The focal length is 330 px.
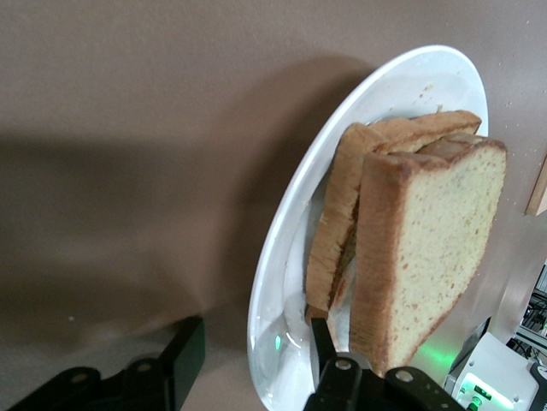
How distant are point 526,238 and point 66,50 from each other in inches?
32.28

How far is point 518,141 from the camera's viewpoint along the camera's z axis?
407 mm

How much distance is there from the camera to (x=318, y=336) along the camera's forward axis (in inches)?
5.44

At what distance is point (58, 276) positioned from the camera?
10.4 centimetres

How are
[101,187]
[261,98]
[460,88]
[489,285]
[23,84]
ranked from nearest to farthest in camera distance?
1. [23,84]
2. [101,187]
3. [261,98]
4. [460,88]
5. [489,285]

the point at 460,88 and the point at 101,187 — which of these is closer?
the point at 101,187

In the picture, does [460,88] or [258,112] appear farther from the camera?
[460,88]

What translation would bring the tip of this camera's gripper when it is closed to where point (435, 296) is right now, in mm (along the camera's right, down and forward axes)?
(94, -16, 10)

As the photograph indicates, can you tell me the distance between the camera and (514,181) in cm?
45.8

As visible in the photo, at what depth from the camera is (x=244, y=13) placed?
0.12m

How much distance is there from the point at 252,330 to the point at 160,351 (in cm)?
4.3

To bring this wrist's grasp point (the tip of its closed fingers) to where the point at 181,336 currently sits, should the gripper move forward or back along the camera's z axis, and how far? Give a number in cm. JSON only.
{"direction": "back", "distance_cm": 2.5}

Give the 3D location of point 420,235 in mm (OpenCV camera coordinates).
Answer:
(61, 11, 139)

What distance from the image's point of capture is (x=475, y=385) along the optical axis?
1.953 ft

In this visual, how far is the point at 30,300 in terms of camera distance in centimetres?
10.1

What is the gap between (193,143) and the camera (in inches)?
4.75

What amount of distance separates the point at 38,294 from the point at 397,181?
0.12 m

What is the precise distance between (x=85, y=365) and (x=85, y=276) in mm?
36

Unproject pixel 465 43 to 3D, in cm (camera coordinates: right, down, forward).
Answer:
(13.6, -11.9, 23.6)

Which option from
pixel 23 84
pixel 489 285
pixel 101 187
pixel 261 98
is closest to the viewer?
pixel 23 84

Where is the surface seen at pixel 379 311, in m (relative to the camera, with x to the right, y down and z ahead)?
(0.043, 0.042, 0.137)

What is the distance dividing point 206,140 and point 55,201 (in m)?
0.05

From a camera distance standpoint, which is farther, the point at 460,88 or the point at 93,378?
the point at 460,88

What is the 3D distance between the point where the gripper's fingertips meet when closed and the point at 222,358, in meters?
0.02

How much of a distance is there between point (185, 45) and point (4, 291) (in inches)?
3.65

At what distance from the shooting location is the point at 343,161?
132mm

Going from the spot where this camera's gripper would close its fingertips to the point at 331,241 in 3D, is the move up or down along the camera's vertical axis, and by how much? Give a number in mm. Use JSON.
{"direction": "up", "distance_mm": 48}
